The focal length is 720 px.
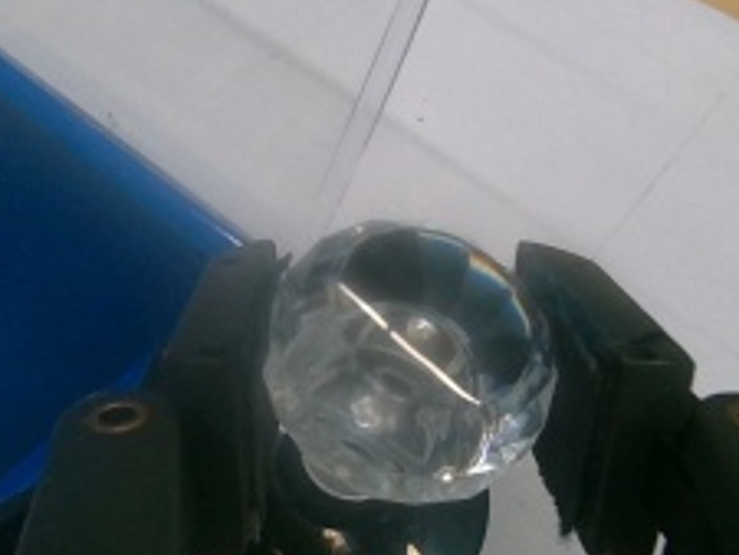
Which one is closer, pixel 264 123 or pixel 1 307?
pixel 1 307

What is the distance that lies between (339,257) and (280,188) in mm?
116

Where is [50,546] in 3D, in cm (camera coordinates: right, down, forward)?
(-2.4, 2.1, 5.3)

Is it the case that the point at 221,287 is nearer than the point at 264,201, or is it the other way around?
the point at 221,287

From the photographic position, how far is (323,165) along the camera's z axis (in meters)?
0.210

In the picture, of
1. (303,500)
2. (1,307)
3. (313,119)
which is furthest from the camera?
(313,119)

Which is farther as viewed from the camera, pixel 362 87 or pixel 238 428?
pixel 362 87

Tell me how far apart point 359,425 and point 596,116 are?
19.3cm

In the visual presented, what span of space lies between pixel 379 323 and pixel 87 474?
3.6 cm

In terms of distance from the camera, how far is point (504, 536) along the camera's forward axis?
0.155 meters

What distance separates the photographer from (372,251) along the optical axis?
91 millimetres

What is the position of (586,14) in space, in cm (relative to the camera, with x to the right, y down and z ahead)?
(8.2, -10.0, 27.6)

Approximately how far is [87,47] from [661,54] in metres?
0.203

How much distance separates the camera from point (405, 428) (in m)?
0.079

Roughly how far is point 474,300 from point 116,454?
4.6 cm

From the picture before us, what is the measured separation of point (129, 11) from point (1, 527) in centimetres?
21.1

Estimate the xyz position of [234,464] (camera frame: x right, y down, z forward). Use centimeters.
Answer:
(-1.4, 2.0, 7.5)

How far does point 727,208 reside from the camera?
0.743ft

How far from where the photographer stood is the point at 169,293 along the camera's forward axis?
16.0cm

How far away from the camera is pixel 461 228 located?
0.204 meters

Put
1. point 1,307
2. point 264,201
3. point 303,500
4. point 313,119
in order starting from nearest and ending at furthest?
point 303,500 → point 1,307 → point 264,201 → point 313,119

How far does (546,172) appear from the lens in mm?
223

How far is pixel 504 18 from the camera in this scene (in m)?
0.266
